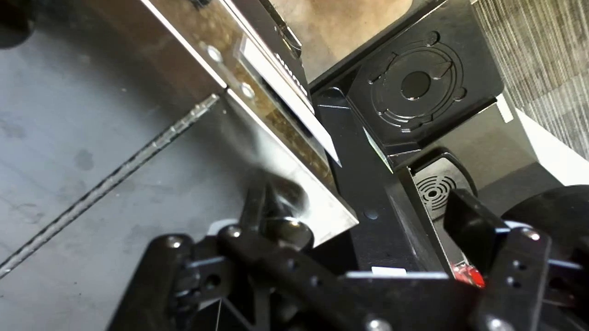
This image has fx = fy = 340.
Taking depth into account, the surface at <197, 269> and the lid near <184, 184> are 6.8 centimetres apart.
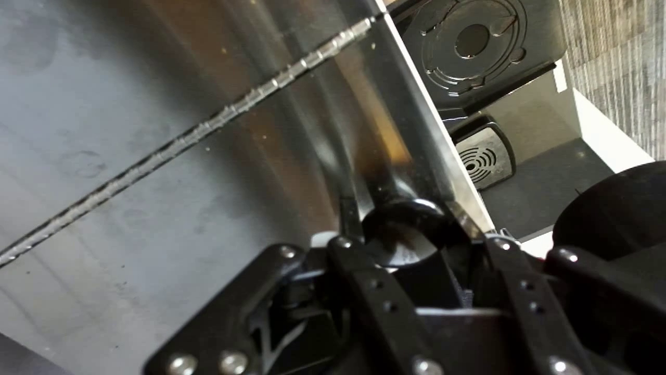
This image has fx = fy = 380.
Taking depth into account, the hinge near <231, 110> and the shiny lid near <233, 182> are 3.3 centimetres apart.
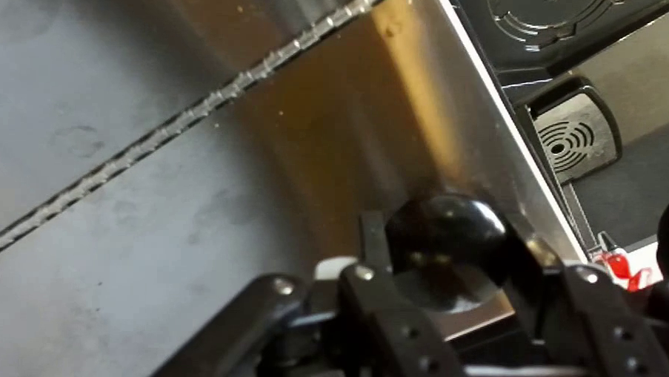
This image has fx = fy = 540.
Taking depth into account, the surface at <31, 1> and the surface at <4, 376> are 19.9 centimetres apart.
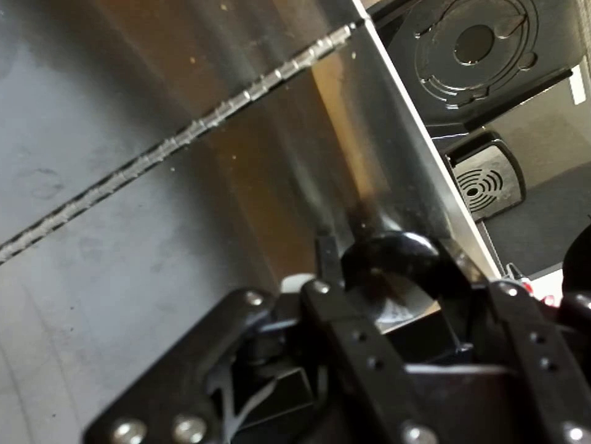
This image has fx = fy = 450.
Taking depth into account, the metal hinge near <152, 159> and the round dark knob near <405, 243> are 9.5 centimetres apart.
